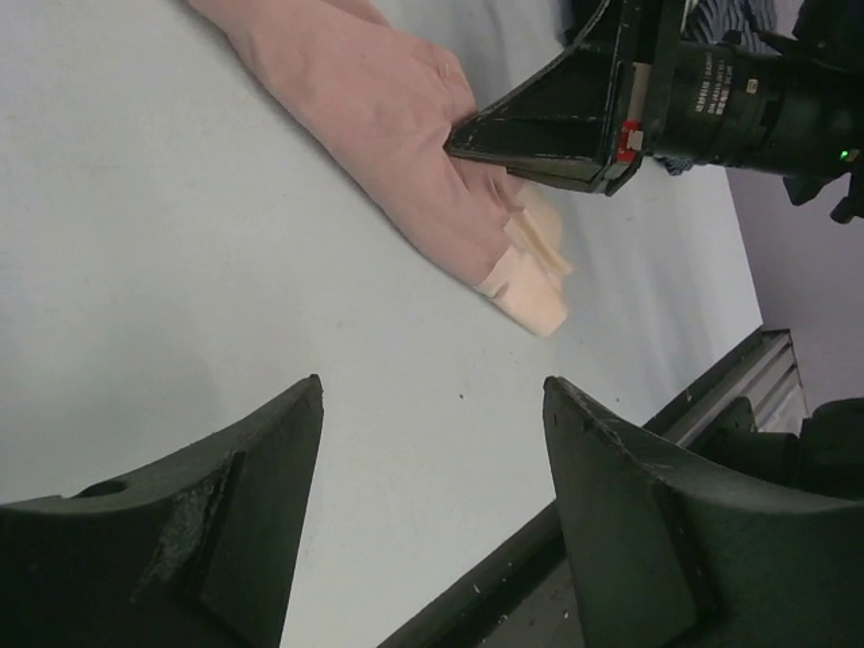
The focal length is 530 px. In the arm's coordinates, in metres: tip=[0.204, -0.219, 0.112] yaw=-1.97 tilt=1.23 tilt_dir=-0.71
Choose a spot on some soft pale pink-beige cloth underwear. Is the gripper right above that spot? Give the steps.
Soft pale pink-beige cloth underwear: pixel (380, 93)
Going straight down, the gripper lands at: (274, 412)
Gap right in the picture: about 0.030 m
Gap up in the picture: about 0.157 m
Picture right, in the arm's axes = (cos(yaw), sin(yaw)) = (cos(-1.97), sin(-1.97)) = (-0.389, -0.921)
Picture up, in the arm's axes = (-sin(yaw), cos(yaw)) = (0.921, -0.389)
Move = gap right * picture right + gap up * picture up = 0.030 * (-0.389, -0.921) + 0.157 * (0.921, -0.389) = (0.133, -0.089) m
Goal = tip + move = (0.204, -0.219) + (0.133, -0.089) = (0.337, -0.308) m
Length of the move = sqrt(0.133^2 + (-0.089)^2) = 0.160 m
Lined up (within 0.02 m)? 0.160 >= 0.02, so no
